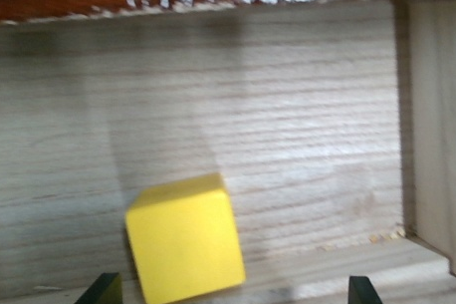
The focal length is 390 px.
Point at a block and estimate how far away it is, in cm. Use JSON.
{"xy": [184, 238], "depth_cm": 18.4}
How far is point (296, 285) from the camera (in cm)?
21.0
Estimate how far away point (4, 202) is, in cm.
21.2
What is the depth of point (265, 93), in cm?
23.2
